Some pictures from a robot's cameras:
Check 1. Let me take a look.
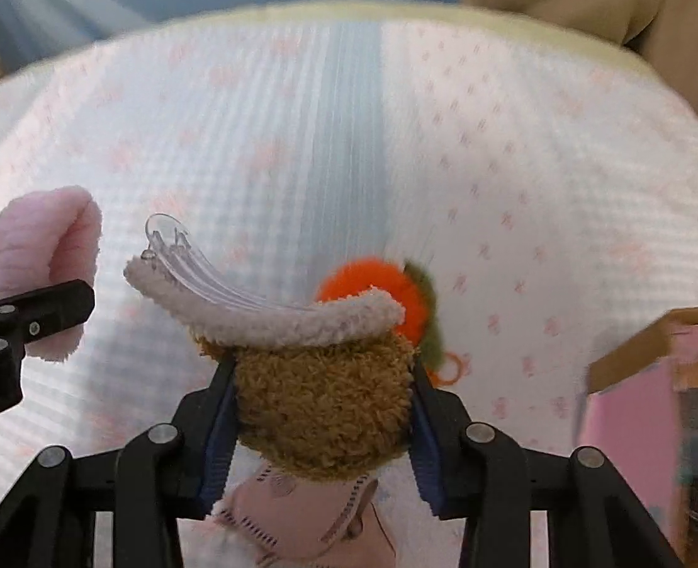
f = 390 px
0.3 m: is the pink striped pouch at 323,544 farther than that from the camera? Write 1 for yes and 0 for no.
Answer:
0
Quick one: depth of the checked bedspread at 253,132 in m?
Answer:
0.348 m
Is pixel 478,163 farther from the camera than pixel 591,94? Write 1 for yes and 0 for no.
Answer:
0
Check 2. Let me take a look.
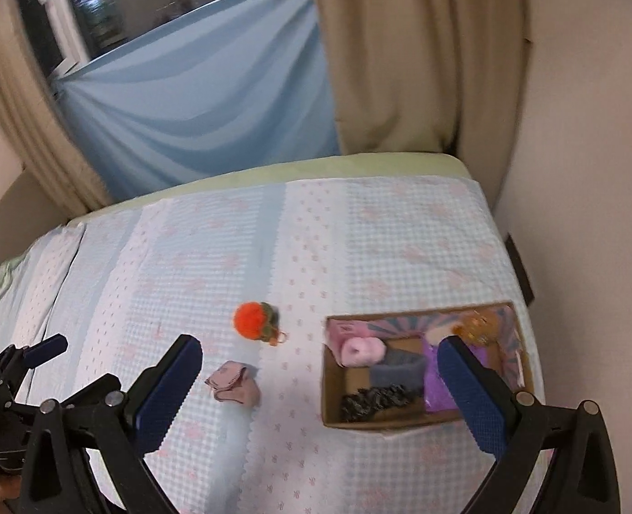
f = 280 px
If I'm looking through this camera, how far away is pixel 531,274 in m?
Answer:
0.643 m
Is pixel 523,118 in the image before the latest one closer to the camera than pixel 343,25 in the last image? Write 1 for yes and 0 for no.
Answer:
1
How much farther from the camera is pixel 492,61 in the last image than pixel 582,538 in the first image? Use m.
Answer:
0.448 m
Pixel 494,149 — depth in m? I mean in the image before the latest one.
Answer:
0.335 m
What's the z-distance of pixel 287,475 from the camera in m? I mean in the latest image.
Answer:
0.368 m
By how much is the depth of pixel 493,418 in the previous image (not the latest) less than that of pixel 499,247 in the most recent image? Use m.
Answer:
0.306 m
